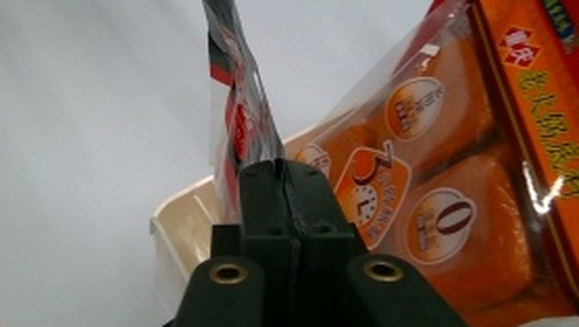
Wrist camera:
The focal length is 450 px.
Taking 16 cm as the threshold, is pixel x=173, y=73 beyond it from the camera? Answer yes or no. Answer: yes
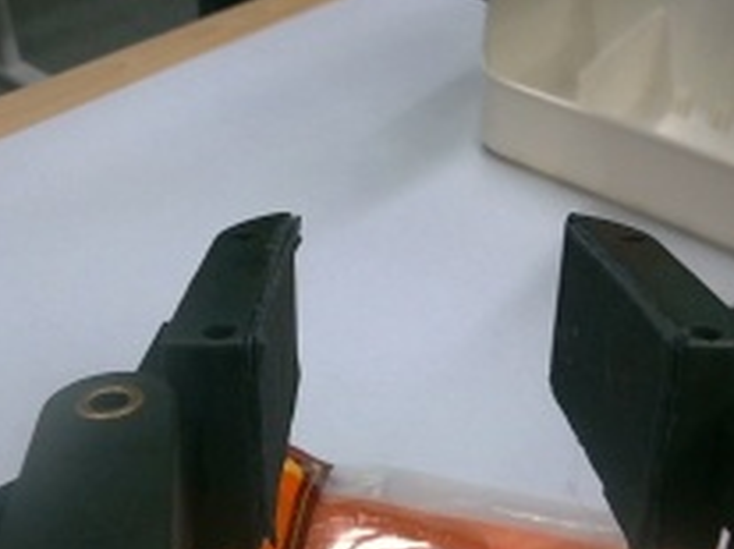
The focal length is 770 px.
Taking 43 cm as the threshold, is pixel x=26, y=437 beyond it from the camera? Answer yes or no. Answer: no
